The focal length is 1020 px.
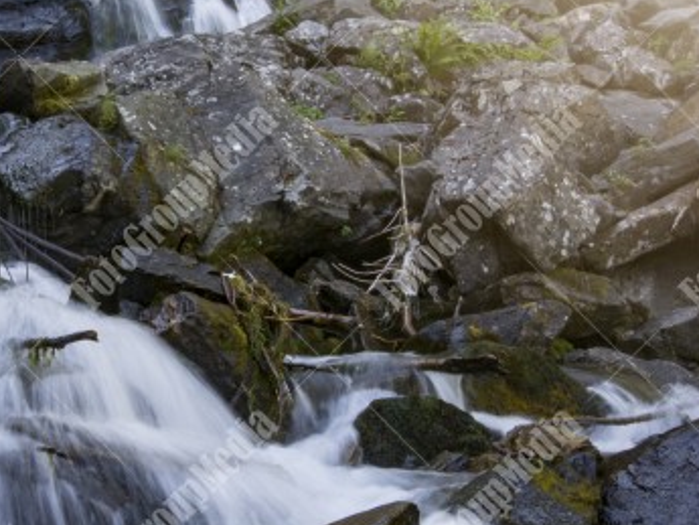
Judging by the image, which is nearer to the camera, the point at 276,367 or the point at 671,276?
the point at 276,367

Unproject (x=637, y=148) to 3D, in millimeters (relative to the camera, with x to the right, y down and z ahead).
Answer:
(3281, -1305, 12366)

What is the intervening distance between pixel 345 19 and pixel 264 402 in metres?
9.50

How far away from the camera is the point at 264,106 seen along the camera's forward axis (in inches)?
442

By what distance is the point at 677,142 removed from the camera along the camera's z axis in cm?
1189

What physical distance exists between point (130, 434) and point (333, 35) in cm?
949

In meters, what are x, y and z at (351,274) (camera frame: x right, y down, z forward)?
(0.00, 0.13, 10.46)

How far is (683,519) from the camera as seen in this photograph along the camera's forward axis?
6.26 meters

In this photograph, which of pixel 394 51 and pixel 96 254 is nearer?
pixel 96 254

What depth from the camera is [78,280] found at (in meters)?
8.75

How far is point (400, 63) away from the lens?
560 inches

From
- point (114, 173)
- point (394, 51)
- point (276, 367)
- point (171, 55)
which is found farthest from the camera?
point (394, 51)

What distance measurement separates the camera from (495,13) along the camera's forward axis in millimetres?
16834

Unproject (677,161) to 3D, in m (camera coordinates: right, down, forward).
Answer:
(3.55, -1.10, 11.78)

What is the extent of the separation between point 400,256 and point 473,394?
218cm

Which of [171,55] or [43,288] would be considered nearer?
[43,288]

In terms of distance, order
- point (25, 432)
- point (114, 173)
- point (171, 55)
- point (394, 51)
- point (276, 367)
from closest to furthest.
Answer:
point (25, 432), point (276, 367), point (114, 173), point (171, 55), point (394, 51)

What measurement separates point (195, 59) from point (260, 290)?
13.8 feet

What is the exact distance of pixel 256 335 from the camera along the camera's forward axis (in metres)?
8.21

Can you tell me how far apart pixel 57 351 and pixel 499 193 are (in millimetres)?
5006

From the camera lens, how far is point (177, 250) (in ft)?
32.0

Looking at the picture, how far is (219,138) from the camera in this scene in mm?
10842

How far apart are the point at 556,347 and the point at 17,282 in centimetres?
512
